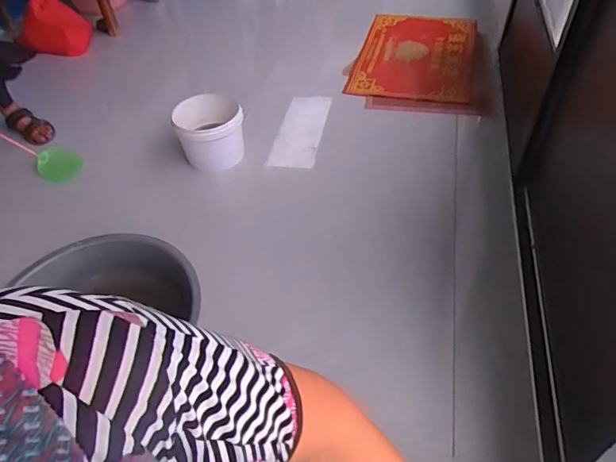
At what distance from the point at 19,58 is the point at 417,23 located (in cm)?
199.6

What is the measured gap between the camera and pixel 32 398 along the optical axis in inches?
7.14

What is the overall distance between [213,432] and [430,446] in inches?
30.56

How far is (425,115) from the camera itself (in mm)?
1726

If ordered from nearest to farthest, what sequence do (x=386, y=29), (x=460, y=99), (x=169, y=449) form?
(x=169, y=449)
(x=460, y=99)
(x=386, y=29)

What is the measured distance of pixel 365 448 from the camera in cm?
38.9

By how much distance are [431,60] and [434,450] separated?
1.59 m

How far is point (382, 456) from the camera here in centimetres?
39.4

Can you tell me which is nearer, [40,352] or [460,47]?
[40,352]

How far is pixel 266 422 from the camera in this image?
1.013 ft

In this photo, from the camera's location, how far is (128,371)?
0.22 metres

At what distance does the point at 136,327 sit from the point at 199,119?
4.857 ft

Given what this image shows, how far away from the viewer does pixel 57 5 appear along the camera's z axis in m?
2.11

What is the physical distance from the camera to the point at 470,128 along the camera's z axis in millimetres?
1635

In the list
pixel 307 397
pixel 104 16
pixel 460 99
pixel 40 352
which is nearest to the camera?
pixel 40 352

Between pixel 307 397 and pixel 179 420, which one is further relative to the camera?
pixel 307 397

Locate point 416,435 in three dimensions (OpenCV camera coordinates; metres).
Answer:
(0.222, 0.419, 0.941)

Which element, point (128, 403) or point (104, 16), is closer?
point (128, 403)

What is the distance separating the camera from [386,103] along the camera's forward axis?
69.93 inches

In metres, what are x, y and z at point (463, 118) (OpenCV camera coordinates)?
(0.557, -0.403, 1.648)

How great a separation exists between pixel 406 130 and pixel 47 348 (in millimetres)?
1705

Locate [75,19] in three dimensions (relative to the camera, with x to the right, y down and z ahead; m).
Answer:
(-1.115, -1.016, 2.205)

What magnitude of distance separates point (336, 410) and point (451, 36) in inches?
79.56
